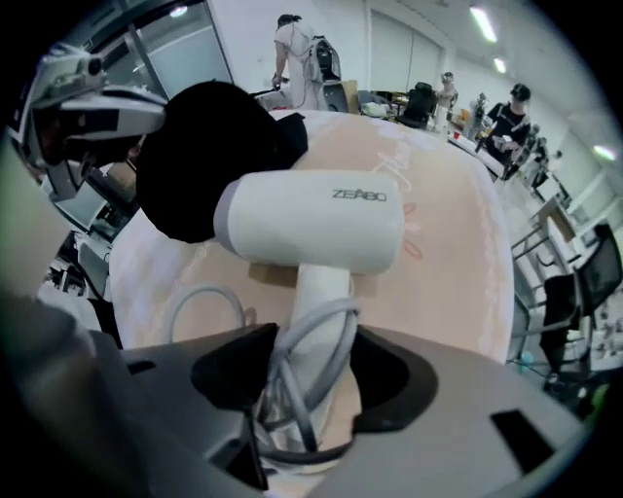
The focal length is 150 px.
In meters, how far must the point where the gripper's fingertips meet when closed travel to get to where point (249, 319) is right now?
0.051

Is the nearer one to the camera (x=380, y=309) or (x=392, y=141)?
(x=380, y=309)

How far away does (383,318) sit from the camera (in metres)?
0.107

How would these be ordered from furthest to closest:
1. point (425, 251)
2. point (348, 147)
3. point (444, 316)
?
point (348, 147)
point (425, 251)
point (444, 316)

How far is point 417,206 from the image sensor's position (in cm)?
15.4

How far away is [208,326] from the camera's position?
0.386 ft

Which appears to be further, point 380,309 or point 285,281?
point 285,281

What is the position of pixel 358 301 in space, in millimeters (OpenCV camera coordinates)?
(38, 40, 116)

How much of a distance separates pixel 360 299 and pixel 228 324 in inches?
4.79

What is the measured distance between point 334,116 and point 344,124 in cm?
8.1

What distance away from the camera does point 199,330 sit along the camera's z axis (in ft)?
0.384

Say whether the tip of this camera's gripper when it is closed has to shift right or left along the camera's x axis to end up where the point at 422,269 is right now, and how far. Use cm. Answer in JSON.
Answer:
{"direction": "right", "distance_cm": 11.1}

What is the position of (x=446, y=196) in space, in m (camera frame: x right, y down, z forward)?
(0.189, -0.079, 0.159)

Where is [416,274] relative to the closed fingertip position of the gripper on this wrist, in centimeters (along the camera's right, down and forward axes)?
(10.2, -3.3, 1.3)

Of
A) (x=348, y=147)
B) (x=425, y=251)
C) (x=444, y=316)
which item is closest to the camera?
(x=444, y=316)

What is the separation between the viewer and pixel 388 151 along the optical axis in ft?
0.706

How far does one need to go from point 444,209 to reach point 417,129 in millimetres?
300

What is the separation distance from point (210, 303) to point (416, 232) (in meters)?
0.225

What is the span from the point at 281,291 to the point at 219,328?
7.1 centimetres

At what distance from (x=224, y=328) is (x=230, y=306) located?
0.83 inches

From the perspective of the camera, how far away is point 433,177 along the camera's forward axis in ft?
0.586

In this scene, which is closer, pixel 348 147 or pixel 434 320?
pixel 434 320

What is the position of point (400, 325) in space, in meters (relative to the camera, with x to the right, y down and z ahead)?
(0.071, 0.059, 0.103)

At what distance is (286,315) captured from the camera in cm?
11.7

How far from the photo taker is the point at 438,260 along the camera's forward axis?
4.82 inches

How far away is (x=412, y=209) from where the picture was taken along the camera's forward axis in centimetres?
15.3
